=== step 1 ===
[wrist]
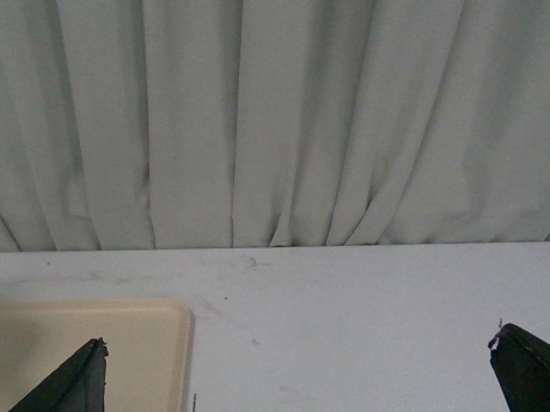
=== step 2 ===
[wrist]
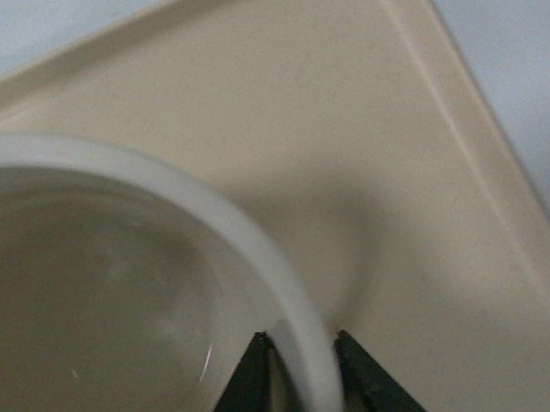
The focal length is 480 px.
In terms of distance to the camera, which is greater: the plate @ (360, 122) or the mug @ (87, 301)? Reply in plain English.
The plate, I'd say.
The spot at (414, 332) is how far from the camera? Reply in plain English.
It's about 16.5 cm away.
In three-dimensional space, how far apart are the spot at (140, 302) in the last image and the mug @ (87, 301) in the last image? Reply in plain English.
Roughly 1.5 cm in a straight line.
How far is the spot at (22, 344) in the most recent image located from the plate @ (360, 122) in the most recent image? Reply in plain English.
About 13.3 cm, straight-line.
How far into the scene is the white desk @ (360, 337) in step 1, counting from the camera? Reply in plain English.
Looks like 48.5 cm.
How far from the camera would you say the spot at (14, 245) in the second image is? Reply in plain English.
About 12.7 cm from the camera.
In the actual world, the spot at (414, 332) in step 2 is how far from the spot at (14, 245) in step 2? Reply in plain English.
My estimate is 13.0 cm.
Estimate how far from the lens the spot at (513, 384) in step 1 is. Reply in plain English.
It's roughly 9.5 cm from the lens.
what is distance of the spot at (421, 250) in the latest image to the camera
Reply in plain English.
That's 17.0 cm.
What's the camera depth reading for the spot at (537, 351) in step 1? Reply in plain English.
Somewhere near 8.9 cm.
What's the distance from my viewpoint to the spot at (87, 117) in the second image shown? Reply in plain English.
The depth is 16.9 cm.
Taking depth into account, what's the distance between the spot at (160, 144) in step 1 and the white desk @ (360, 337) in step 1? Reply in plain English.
Somewhere around 29.4 cm.
